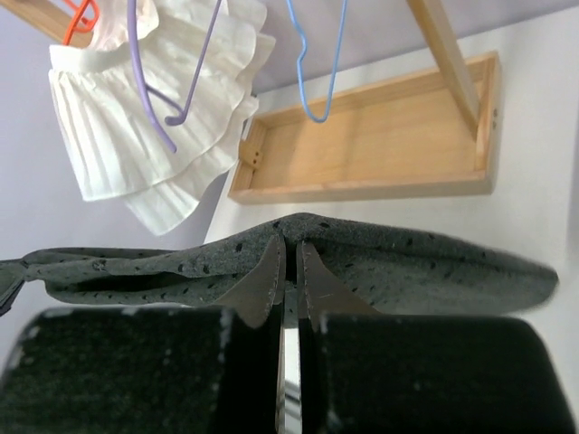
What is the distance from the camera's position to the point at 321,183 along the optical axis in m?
0.73

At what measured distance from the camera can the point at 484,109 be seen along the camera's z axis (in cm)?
56.6

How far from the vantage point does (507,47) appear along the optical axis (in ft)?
2.12

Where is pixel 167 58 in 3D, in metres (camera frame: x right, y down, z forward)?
(-0.208, -0.273, 0.600)

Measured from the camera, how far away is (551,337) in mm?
435

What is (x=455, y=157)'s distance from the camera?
614 mm

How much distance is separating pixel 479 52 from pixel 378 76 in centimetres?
19.9

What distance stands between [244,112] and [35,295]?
54.7 centimetres

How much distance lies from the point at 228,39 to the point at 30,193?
0.48 m

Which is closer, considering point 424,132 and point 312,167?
point 424,132

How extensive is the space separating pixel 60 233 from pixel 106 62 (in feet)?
1.28

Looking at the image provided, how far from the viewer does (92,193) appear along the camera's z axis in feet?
1.78

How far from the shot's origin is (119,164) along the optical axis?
1.782ft

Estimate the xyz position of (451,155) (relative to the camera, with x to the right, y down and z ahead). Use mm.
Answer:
(278, -112, 618)

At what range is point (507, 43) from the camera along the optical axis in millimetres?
644

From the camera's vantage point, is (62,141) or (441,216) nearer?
(441,216)

